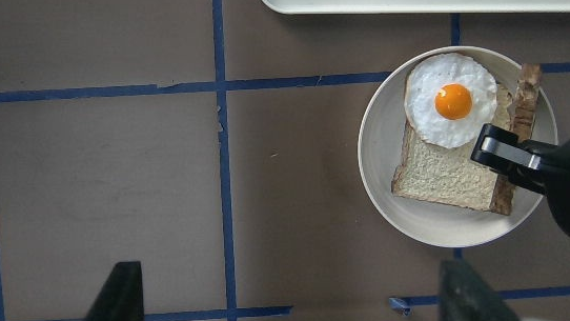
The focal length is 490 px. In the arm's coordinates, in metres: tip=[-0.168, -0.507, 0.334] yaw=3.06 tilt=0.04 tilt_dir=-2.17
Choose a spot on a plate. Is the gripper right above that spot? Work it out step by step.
Plate: pixel (431, 223)
Going straight down, the gripper lands at: (254, 132)
Offset right in the picture ≈ 0.181 m
Offset up in the picture ≈ -0.095 m
Picture right, in the arm's axes = (cos(yaw), sin(yaw)) = (cos(3.06), sin(3.06)) = (-0.997, 0.082)
Picture up, in the arm's axes = (-sin(yaw), cos(yaw)) = (-0.082, -0.997)
Move = offset right · picture right + offset up · picture up = 0.181 · (-0.997, 0.082) + (-0.095) · (-0.082, -0.997) = (-0.173, 0.110) m
Goal = tip + move = (-0.168, -0.507) + (-0.173, 0.110) = (-0.341, -0.397) m
Distance to move = √((-0.173)² + 0.110²) = 0.205 m
Lined up (within 0.02 m)? 0.205 ≥ 0.02, so no
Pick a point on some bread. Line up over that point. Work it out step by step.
Bread: pixel (433, 173)
Going straight down, the gripper lands at: (254, 132)
Offset right in the picture ≈ 0.179 m
Offset up in the picture ≈ -0.041 m
Picture right, in the arm's axes = (cos(yaw), sin(yaw)) = (cos(3.06), sin(3.06)) = (-0.997, 0.082)
Picture up, in the arm's axes = (-sin(yaw), cos(yaw)) = (-0.082, -0.997)
Move = offset right · picture right + offset up · picture up = 0.179 · (-0.997, 0.082) + (-0.041) · (-0.082, -0.997) = (-0.175, 0.056) m
Goal = tip + move = (-0.168, -0.507) + (-0.175, 0.056) = (-0.343, -0.451) m
Distance to move = √((-0.175)² + 0.056²) = 0.184 m
Lined up before the move (within 0.02 m)? 0.184 ≥ 0.02, so no
